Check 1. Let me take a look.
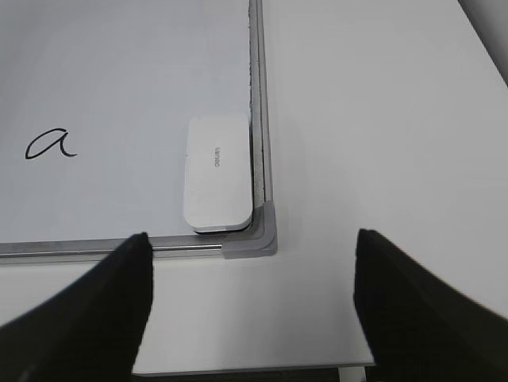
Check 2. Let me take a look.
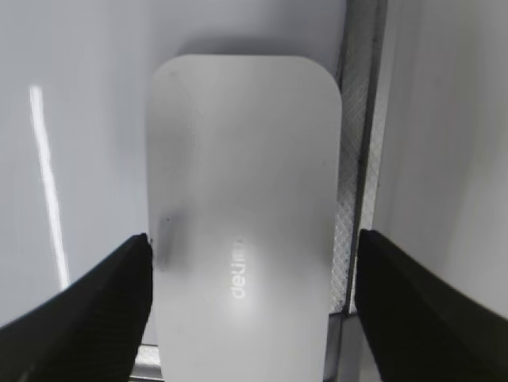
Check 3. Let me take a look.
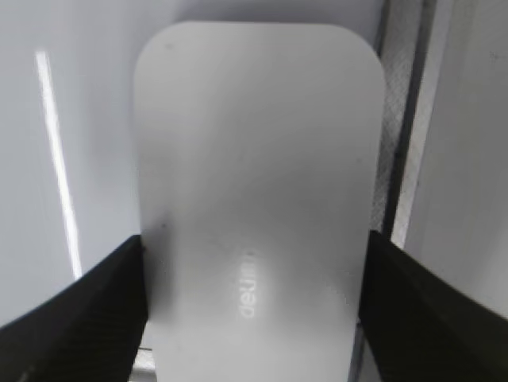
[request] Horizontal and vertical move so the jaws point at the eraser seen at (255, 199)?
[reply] Go 0.001 metres right and 0.027 metres up.
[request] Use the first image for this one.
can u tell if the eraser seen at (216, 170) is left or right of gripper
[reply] Should be left.
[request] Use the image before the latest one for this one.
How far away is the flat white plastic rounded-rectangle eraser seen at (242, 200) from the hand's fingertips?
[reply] 0.018 metres in a straight line.
